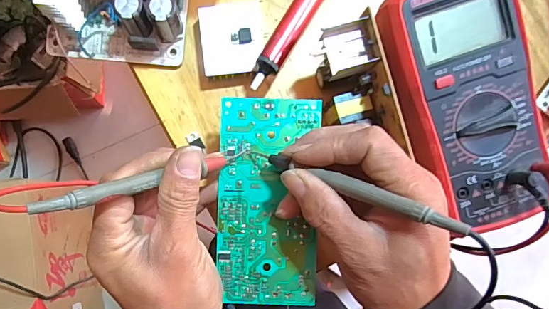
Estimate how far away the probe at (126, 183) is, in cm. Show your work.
Edges: (26, 211), (251, 153)
Real size ≈ 14.2 cm
Size in the image = √((251 − 26)² + (211 − 153)²) = 232 px
Focal length ≈ 420 px
Distance = focal length × real size ÷ size in the image = 420 × 14.2 ÷ 232 = 25.7 cm
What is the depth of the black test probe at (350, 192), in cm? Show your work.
Edges: (254, 151), (471, 232)
Real size ≈ 14.2 cm
Size in the image = √((471 − 254)² + (232 − 151)²) = 232 px
Distance = focal length × real size ÷ size in the image = 420 × 14.2 ÷ 232 = 25.7 cm
